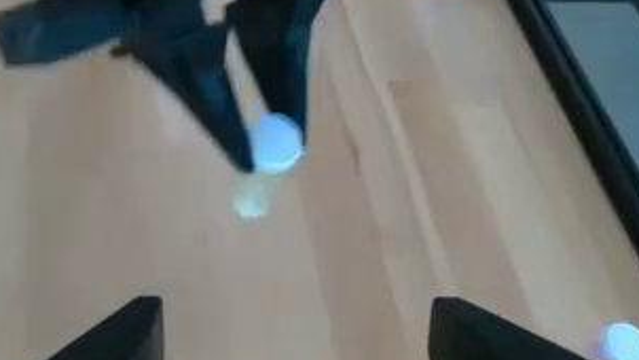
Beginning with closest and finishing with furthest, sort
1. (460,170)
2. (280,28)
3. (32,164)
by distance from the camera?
(280,28) < (32,164) < (460,170)

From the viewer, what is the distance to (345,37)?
606 millimetres

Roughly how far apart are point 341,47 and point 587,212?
236 mm

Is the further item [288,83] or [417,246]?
[417,246]

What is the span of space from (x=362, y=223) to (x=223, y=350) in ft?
0.47

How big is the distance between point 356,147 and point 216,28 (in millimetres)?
278

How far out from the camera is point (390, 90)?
1.897 ft

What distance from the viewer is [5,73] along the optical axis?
49.9 cm

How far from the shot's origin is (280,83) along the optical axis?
31.1cm

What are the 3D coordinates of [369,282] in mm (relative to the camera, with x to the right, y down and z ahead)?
(32, 69, 463)

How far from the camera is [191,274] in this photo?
43.6cm

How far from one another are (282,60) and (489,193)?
10.93 inches

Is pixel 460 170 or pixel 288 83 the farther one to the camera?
pixel 460 170

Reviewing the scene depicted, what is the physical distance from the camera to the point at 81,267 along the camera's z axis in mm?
420

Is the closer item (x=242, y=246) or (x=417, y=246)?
(x=242, y=246)

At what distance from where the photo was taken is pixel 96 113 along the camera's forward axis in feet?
1.63

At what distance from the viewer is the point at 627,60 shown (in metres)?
2.12

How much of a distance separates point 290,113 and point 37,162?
23.6 cm

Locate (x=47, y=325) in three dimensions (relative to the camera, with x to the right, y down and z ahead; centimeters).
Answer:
(-16.6, 8.8, 39.1)

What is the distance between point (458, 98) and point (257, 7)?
31.5 cm

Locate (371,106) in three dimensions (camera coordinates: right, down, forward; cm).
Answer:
(3.9, -5.8, 56.2)

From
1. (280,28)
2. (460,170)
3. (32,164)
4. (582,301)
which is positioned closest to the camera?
(280,28)

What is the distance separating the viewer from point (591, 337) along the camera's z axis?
478 millimetres
